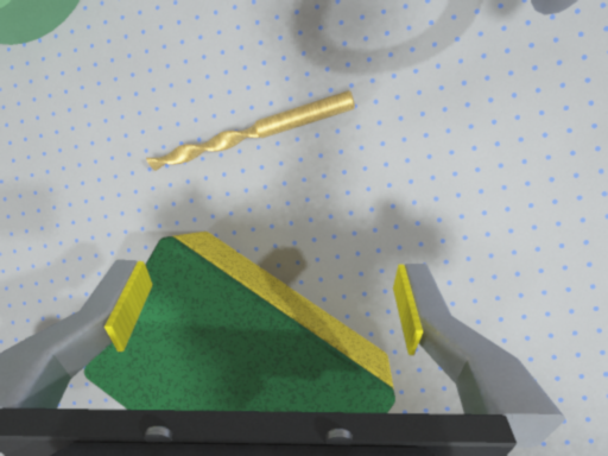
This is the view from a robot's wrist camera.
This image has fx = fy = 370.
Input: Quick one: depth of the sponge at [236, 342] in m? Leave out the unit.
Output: 0.135
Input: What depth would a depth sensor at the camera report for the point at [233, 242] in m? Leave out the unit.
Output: 0.174
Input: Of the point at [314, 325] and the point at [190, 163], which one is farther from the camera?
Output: point at [190, 163]
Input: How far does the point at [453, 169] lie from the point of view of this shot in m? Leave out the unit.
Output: 0.157
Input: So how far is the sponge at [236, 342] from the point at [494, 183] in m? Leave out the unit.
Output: 0.122
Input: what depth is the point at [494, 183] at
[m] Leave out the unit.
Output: 0.155
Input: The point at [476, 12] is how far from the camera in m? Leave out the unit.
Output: 0.153
